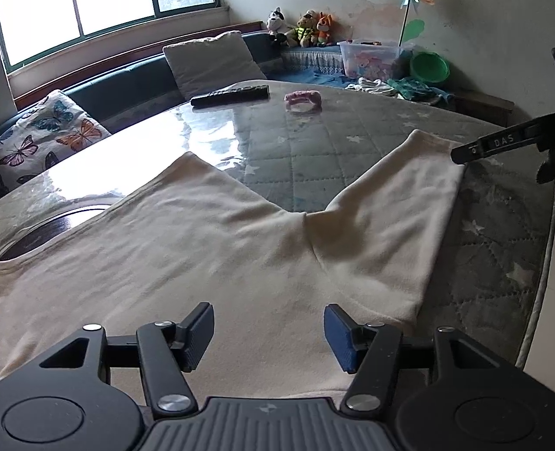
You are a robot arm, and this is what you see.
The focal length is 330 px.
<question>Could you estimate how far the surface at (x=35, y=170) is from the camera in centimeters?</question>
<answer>Around 113.1 cm</answer>
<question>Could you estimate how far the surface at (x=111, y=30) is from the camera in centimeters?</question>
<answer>Around 208.1 cm</answer>
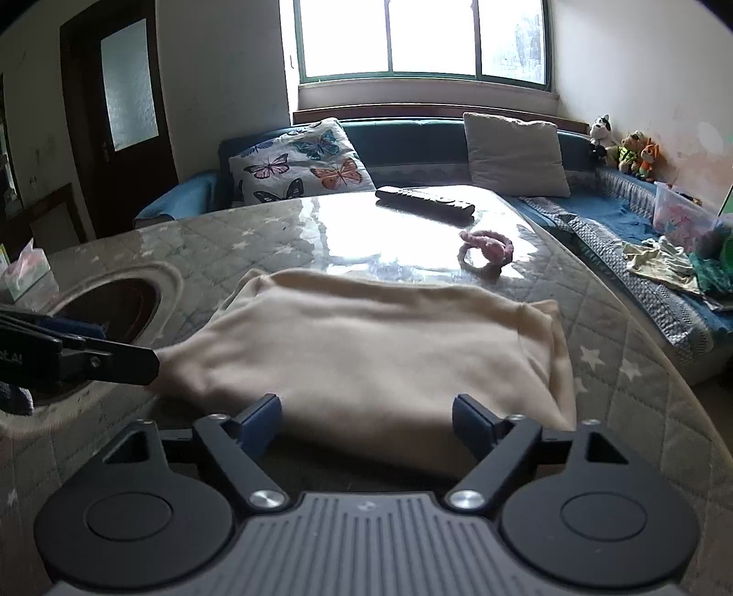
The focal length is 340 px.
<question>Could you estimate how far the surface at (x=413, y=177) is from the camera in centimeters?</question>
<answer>Around 175.7 cm</answer>
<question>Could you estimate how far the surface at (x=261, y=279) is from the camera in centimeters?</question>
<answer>Around 28.8 cm</answer>
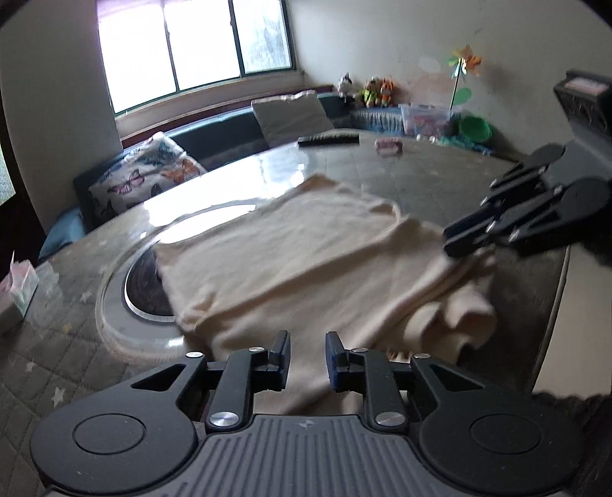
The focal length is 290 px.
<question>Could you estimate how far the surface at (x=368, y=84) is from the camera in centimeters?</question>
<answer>Around 205.2 cm</answer>
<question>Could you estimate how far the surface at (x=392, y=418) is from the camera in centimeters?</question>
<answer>Around 6.0 cm</answer>
